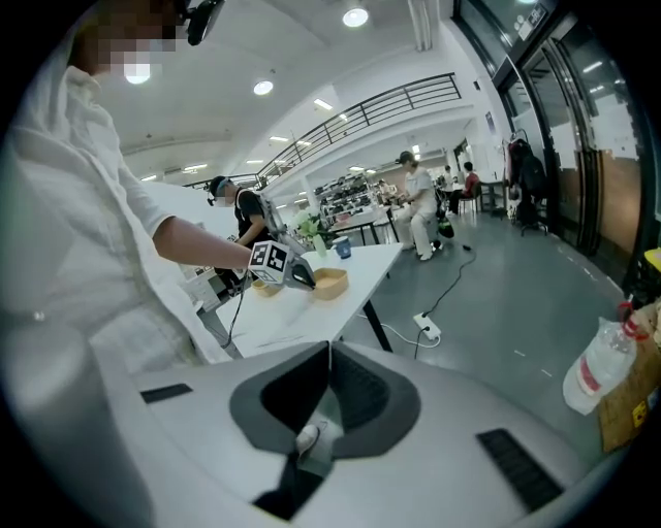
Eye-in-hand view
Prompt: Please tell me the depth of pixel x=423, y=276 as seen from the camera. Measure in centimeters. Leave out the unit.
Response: 165.5

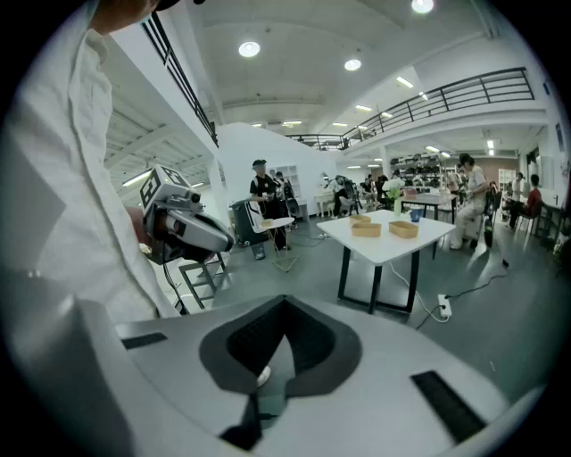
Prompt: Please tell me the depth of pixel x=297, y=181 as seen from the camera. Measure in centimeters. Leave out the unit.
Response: 422.8

